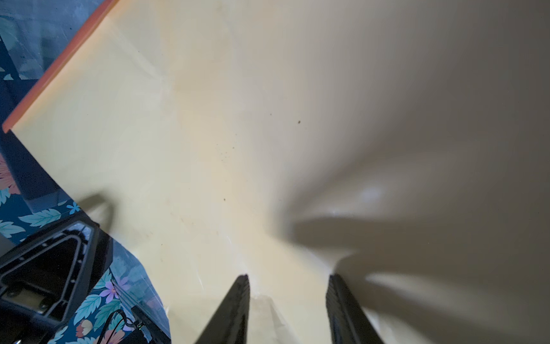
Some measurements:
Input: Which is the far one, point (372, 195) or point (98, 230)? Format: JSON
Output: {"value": "point (98, 230)"}
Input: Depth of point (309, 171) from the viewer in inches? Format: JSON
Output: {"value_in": 3.2}
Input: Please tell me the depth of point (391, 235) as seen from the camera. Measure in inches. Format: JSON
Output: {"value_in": 2.8}
